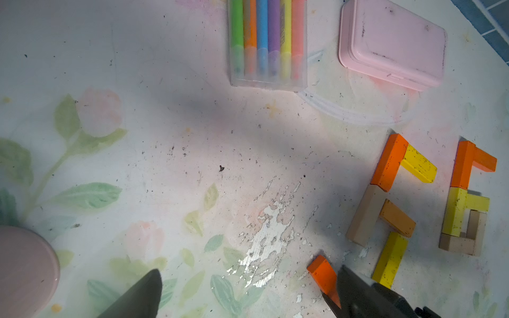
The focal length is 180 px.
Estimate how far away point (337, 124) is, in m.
0.266
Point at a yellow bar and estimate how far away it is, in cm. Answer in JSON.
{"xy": [386, 269], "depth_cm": 29.2}
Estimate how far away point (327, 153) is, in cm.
26.3
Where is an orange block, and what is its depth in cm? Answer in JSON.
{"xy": [395, 150], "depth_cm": 28.7}
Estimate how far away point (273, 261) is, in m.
0.242
